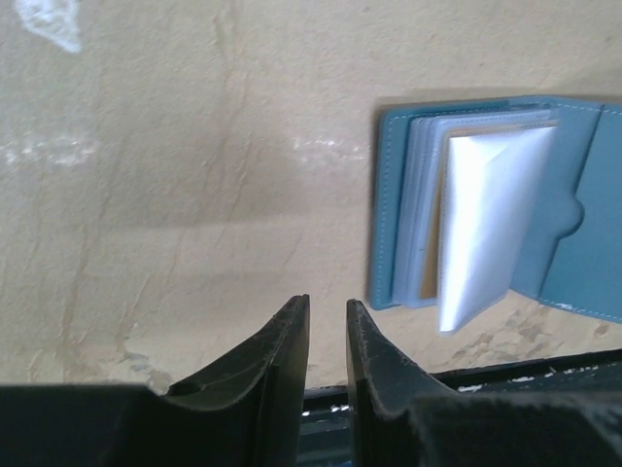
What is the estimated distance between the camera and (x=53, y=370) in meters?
0.20

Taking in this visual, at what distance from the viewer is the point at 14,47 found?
0.13 meters

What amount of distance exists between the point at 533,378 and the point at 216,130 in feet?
0.92

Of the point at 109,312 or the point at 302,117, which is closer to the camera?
the point at 302,117

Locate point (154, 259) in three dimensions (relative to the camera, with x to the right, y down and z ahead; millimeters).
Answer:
(-64, 11, 178)

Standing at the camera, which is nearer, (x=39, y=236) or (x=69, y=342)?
(x=39, y=236)

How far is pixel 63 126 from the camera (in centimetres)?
14.5

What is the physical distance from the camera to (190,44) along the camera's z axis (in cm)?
14.0

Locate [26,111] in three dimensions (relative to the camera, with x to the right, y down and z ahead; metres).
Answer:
(-0.090, -0.039, 0.141)

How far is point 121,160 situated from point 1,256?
0.194 feet

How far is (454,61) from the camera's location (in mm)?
160

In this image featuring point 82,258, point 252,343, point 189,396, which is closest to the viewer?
point 189,396

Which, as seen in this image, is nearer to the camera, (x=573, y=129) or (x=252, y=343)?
(x=252, y=343)

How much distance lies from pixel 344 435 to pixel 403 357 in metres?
0.21

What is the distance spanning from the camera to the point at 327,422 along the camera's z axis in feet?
0.85

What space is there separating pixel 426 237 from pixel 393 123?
0.174 ft

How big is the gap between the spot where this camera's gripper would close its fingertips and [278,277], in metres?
0.05

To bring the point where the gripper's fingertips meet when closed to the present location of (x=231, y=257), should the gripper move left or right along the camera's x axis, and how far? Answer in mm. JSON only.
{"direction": "left", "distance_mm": 40}

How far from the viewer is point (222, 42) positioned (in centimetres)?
14.1

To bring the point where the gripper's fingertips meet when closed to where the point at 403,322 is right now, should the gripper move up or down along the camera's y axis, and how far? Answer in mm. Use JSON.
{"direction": "down", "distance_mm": 25}

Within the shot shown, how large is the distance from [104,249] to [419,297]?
0.457 feet

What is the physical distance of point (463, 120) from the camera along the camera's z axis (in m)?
0.16

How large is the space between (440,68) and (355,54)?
0.118 feet

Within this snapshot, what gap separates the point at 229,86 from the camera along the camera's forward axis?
14.9 centimetres

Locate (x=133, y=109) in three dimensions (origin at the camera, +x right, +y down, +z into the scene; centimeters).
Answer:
(-5.9, -4.2, 14.7)

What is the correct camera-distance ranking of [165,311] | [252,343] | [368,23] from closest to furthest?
[252,343] → [368,23] → [165,311]

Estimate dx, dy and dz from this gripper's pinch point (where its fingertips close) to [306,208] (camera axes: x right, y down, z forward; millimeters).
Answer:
(-7, -36, 33)
